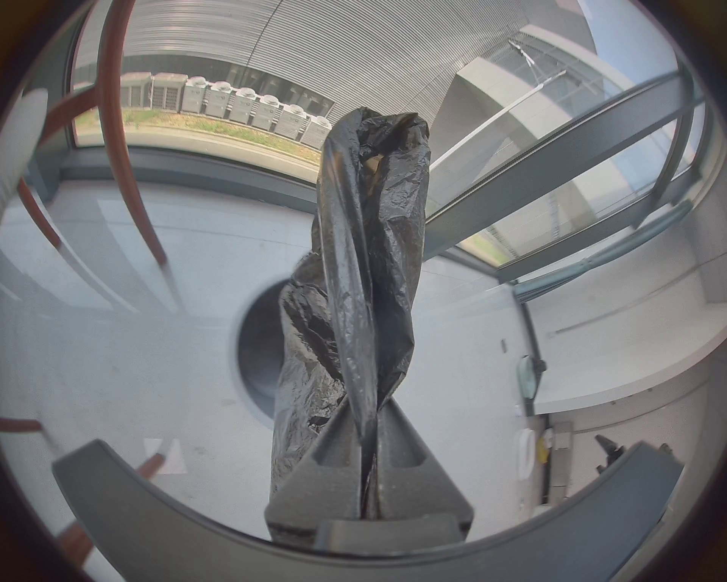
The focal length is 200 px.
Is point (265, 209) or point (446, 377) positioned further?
point (446, 377)

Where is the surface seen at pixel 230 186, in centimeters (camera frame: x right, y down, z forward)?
(-37.4, -29.4, 44.9)

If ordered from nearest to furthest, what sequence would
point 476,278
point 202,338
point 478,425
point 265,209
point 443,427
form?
point 202,338 < point 265,209 < point 443,427 < point 478,425 < point 476,278

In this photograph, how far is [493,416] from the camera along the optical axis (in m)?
0.92

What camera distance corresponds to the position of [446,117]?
0.44 metres

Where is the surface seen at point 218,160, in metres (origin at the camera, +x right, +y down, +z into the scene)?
(-0.419, -0.378, 0.423)

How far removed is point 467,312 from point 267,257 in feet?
3.60

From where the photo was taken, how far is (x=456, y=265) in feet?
4.06

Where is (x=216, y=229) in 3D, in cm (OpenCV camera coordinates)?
(-37.6, -15.8, 42.1)

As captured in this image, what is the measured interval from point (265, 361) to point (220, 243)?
1.013 feet

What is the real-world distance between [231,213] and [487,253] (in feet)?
5.67

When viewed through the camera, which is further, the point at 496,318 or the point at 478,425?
the point at 496,318

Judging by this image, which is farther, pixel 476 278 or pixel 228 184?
pixel 476 278

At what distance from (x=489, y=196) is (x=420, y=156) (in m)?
0.81

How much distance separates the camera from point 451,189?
72.6 centimetres

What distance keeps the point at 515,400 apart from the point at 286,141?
2112 mm

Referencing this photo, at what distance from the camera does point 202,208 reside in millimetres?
406

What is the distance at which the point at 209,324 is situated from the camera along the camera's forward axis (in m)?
0.35

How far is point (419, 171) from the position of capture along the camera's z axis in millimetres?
95

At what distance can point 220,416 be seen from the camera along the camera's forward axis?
29.9 centimetres

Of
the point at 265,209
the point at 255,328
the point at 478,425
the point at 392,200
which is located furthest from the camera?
the point at 478,425

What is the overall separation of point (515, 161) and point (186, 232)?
1109 mm

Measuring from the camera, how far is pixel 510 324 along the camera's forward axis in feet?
5.55
